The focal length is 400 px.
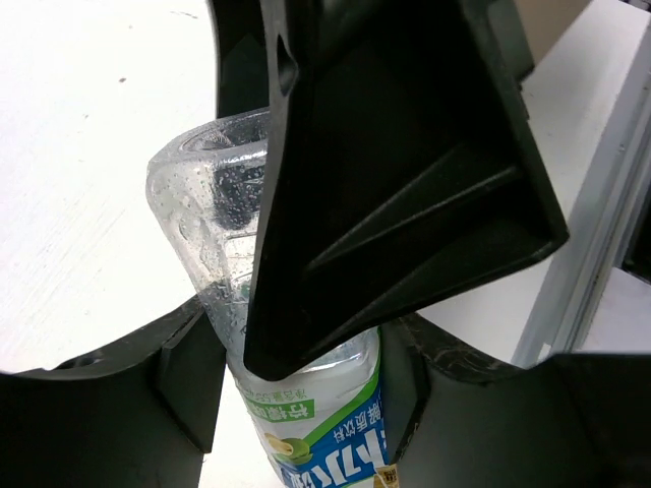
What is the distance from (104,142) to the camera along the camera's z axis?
1.337 ft

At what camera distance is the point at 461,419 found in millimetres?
57

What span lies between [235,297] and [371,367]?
1.82 inches

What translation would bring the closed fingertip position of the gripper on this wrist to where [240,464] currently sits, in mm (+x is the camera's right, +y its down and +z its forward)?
(-58, 160, 174)

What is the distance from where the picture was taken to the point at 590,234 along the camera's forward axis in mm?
389

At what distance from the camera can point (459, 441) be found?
0.061 meters

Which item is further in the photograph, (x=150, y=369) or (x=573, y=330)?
(x=573, y=330)

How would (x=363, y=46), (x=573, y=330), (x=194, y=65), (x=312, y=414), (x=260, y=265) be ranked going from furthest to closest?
(x=194, y=65)
(x=573, y=330)
(x=312, y=414)
(x=260, y=265)
(x=363, y=46)

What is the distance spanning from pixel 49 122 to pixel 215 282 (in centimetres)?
42.1

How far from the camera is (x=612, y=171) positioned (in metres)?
0.411

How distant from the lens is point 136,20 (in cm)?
45.5

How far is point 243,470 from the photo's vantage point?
322mm

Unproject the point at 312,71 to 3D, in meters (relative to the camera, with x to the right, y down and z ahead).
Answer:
(-0.001, -0.028, 0.064)

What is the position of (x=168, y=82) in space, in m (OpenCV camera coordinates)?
(-0.162, -0.179, 0.431)

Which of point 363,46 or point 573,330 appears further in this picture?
point 573,330

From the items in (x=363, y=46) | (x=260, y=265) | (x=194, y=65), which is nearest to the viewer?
(x=363, y=46)

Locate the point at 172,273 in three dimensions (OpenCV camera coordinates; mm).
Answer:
(-134, 24, 369)

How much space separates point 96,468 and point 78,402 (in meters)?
0.018

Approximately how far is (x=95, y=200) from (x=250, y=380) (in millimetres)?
347

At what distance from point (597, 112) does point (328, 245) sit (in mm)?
483

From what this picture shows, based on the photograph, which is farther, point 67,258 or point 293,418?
point 67,258

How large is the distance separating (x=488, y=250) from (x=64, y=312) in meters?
0.382

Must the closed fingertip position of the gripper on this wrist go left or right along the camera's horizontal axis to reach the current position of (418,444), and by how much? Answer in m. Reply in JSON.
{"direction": "right", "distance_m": 0.026}

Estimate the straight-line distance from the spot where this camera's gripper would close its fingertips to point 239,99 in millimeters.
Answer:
77

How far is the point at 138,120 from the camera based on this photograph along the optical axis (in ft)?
1.364

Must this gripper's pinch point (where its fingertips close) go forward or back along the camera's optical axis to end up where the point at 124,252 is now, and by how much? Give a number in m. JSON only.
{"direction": "forward", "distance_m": 0.224}

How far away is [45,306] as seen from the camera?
1.172 feet
